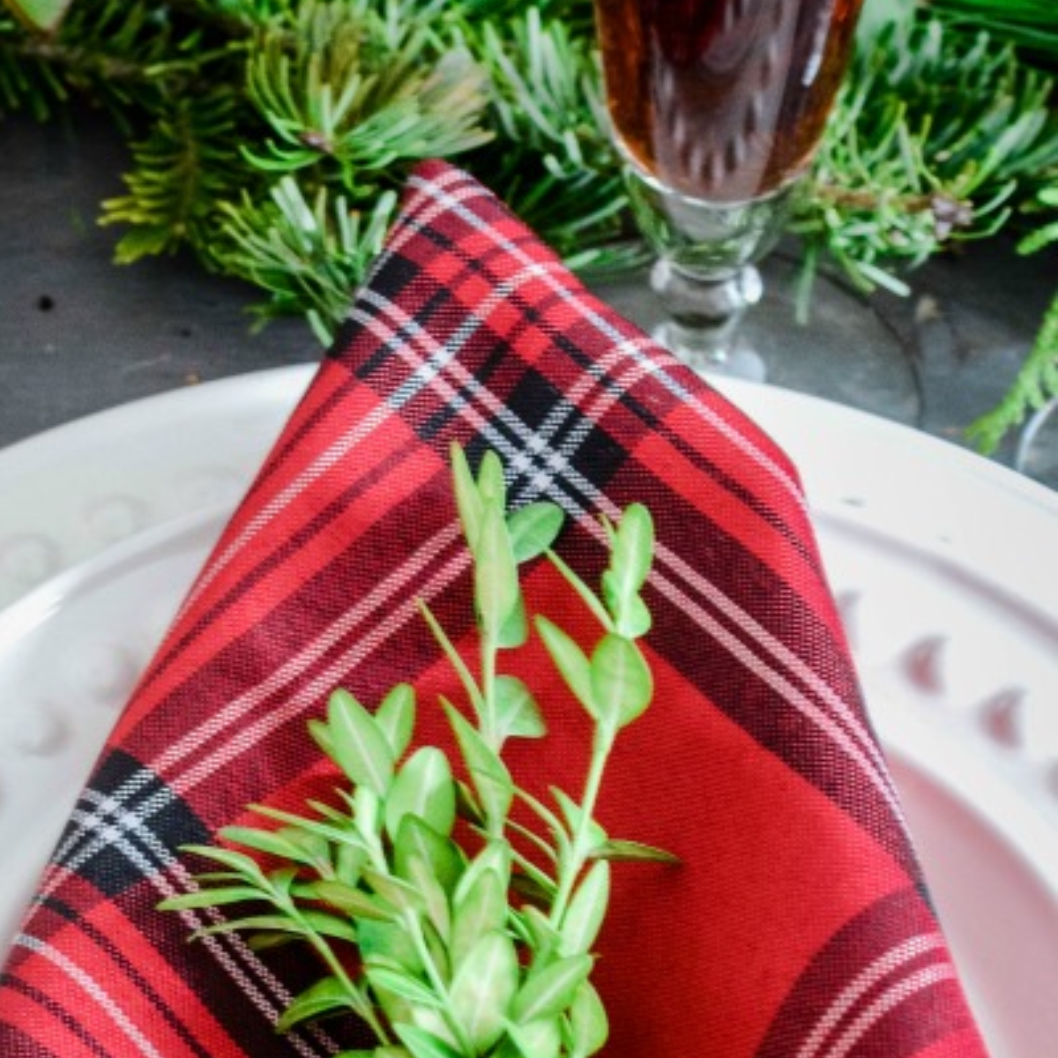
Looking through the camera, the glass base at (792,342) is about 0.69 metres away.
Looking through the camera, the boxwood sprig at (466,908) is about 0.50 metres away.
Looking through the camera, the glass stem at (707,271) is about 0.66 metres away.
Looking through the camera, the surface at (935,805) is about 0.56 metres away.
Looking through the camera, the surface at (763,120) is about 0.61 metres away.
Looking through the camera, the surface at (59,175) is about 0.72 metres away.
